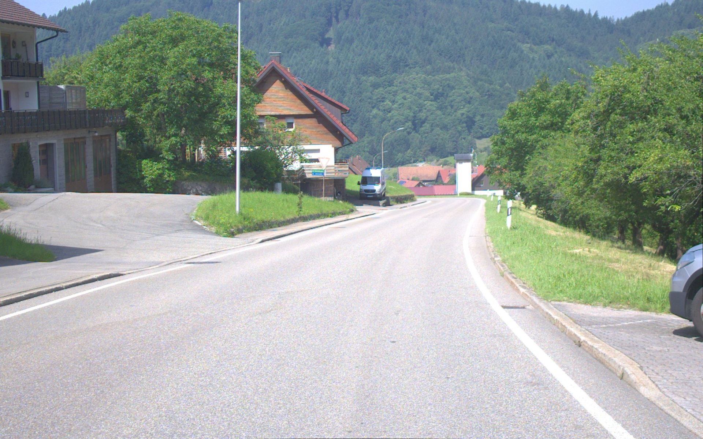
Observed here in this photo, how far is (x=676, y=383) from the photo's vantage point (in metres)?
10.1

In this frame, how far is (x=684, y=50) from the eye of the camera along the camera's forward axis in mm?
29281

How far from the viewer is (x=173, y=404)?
9165 millimetres

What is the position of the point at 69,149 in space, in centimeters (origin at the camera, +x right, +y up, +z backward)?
(-1523, 358, -6834)

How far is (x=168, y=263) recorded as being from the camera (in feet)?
89.4

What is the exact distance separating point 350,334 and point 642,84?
1690 cm

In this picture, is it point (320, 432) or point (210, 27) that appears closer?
point (320, 432)

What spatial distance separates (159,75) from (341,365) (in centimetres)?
6779

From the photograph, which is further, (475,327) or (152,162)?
(152,162)

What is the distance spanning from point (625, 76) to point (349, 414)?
21.7 metres

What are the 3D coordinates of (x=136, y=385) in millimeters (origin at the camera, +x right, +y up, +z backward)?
(-1697, -1351, -10006)

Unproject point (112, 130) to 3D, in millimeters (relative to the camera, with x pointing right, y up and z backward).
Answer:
(-14387, 5136, -76130)

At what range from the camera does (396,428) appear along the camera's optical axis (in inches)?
328

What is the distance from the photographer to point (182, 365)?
436 inches

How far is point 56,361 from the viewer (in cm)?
1117

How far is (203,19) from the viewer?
79570mm

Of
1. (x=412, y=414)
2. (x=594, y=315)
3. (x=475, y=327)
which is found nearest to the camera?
(x=412, y=414)

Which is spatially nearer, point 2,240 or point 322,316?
point 322,316

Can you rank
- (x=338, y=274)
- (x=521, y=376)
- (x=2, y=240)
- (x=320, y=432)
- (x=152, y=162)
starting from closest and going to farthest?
1. (x=320, y=432)
2. (x=521, y=376)
3. (x=338, y=274)
4. (x=2, y=240)
5. (x=152, y=162)

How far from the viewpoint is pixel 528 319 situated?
50.5ft

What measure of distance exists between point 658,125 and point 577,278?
10185 millimetres

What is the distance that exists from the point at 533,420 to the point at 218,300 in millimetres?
9544

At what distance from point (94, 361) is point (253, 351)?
5.31ft
